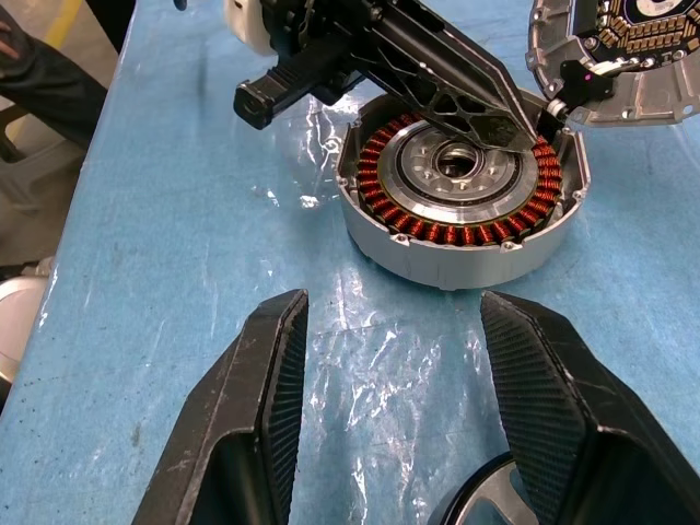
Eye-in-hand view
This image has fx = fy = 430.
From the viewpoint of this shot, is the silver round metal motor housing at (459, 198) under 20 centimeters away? Yes.
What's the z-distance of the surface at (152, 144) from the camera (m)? 0.244 meters.
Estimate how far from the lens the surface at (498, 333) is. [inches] 3.7 inches.
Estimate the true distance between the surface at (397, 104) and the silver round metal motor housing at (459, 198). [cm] 5.9 centimeters.
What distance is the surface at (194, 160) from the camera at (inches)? 9.1 inches.
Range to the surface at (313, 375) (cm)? 15.6 centimeters.
